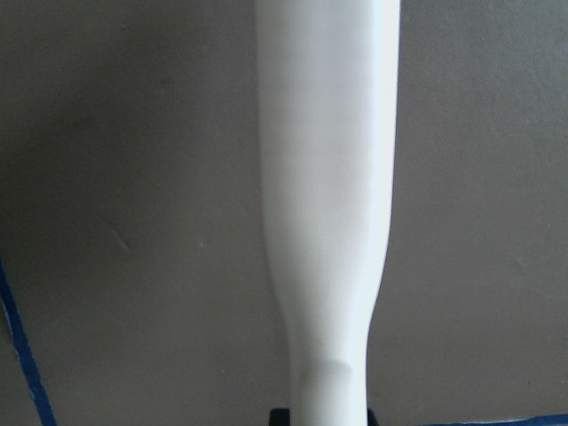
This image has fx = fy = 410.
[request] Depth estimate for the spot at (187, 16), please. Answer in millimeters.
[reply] 206 millimeters
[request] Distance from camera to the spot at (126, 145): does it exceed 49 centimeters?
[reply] No
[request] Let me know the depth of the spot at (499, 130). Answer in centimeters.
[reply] 23.0 centimeters
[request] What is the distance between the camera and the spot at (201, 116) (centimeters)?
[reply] 22.3 centimeters
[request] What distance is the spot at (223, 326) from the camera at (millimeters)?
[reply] 268 millimeters
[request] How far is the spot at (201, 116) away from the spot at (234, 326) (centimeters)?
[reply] 13.5 centimeters
